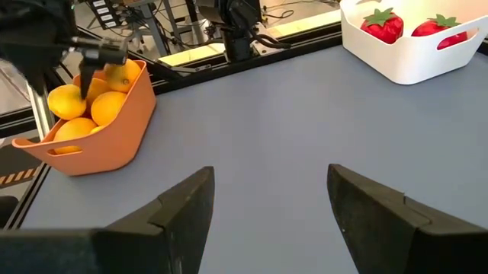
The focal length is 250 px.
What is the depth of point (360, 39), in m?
0.413
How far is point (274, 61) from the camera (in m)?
0.506
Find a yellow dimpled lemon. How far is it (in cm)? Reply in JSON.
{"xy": [109, 102], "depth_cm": 37.6}
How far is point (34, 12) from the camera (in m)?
0.289
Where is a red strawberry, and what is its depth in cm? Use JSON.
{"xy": [382, 25], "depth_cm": 38.6}
